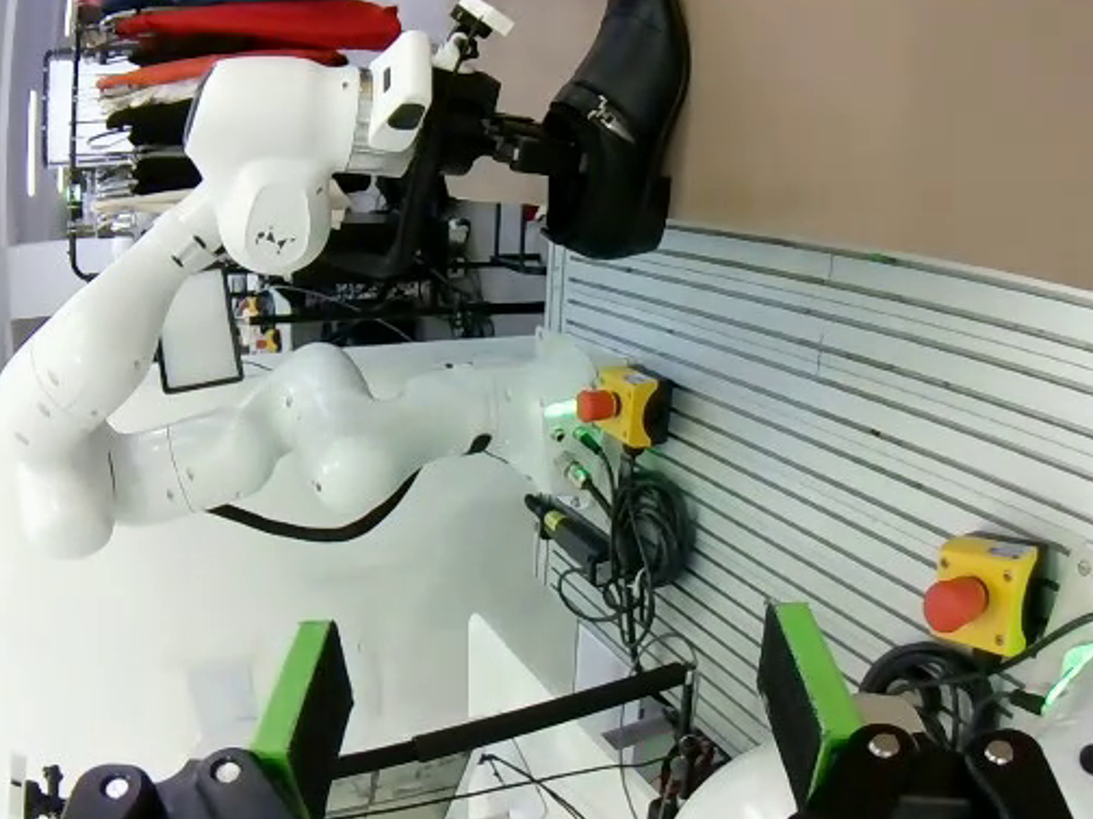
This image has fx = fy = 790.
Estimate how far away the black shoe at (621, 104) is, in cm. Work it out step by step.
True size ≈ 10.0 cm
Opposite edges: (560, 95), (678, 114)
Apparent size = √((678 − 560)² + (114 − 95)²) = 120 px
Distance = focal length × true size / apparent size = 790 × 10.0 / 120 = 65.8 cm
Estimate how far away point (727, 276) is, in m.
0.809
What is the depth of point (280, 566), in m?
1.352
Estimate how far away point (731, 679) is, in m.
0.862
